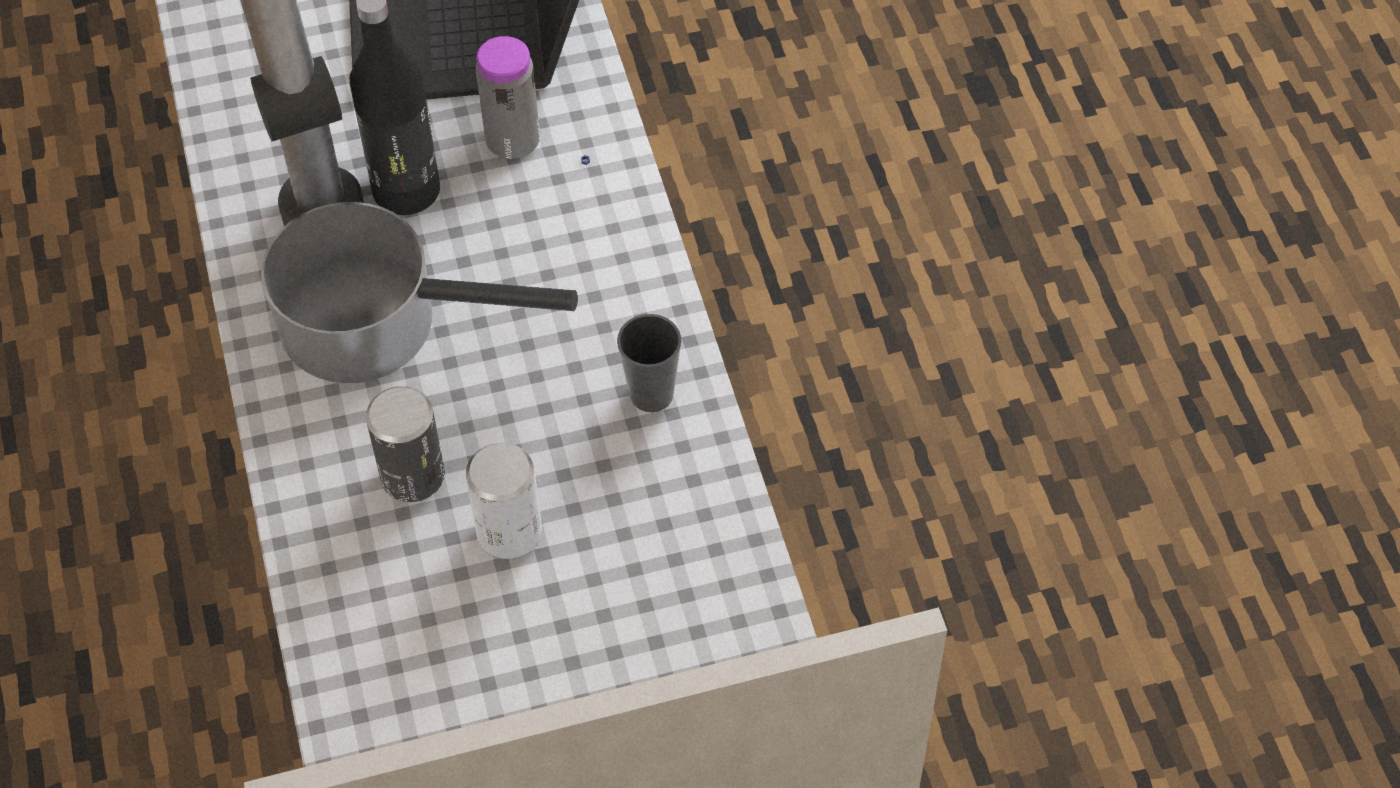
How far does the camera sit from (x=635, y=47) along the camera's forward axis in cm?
357.1

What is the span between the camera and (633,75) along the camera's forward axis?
3539 millimetres

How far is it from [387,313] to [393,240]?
78 millimetres

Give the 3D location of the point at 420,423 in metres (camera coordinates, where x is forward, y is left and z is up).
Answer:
(2.227, 0.273, -0.029)

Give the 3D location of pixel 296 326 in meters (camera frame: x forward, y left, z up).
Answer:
(2.328, 0.412, 0.069)

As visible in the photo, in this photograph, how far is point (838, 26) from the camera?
359.2cm

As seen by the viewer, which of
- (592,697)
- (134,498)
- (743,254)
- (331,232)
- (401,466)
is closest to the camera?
(592,697)

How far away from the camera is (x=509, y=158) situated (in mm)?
2556

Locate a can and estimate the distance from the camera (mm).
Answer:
(405, 443), 2222 mm

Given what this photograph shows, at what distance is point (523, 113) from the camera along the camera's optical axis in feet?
8.205

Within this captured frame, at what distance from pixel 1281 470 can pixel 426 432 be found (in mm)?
1402

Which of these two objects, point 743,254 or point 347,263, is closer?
point 347,263

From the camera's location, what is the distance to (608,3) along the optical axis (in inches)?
142.62

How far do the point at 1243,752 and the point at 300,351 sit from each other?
1329 mm

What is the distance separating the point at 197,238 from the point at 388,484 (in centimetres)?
120.1

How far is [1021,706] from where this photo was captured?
2945 mm

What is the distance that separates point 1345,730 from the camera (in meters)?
2.923

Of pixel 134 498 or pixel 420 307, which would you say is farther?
pixel 134 498

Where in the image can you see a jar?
[507, 97]
